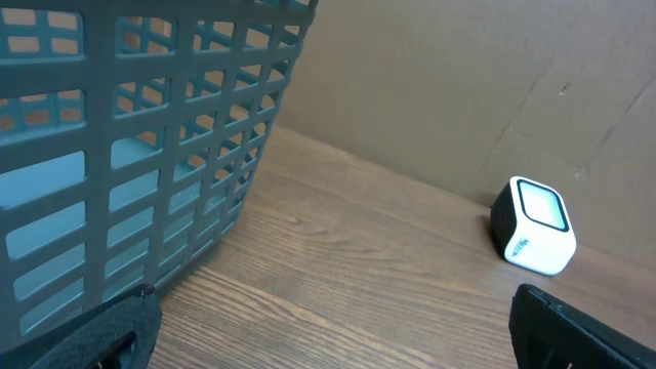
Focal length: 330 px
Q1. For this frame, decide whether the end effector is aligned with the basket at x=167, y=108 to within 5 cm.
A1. nope

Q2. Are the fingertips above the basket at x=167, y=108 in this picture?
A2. nope

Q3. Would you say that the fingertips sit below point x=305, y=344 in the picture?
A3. nope

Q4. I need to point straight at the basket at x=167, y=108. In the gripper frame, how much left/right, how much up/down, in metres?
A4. left: 0.068 m, up: 0.039 m

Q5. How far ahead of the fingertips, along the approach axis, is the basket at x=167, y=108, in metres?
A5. 0.071 m

